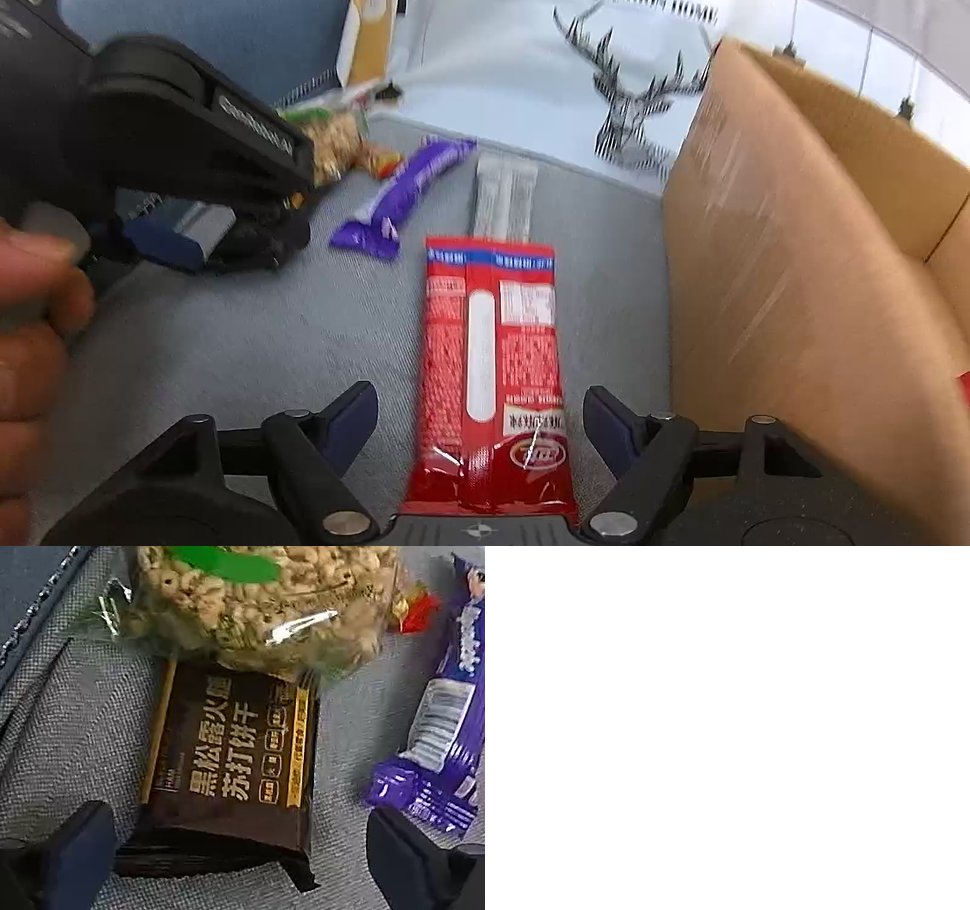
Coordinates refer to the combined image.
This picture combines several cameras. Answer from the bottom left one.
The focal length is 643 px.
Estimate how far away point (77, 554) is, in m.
0.18
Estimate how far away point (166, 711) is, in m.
0.18
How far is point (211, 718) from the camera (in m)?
0.18
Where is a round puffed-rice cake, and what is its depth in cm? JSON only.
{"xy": [262, 570], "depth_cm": 17.8}
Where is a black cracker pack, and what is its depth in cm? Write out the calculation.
Pixel: (232, 768)
Endpoints: (216, 873), (233, 670)
Size in the image = √((233 - 216)² + (873 - 670)²) = 204 px
Real size ≈ 5.8 cm
Distance = focal length × real size / size in the image = 643 × 5.8 / 204 = 18.3 cm
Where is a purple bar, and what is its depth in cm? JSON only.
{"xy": [461, 691], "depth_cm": 20.4}
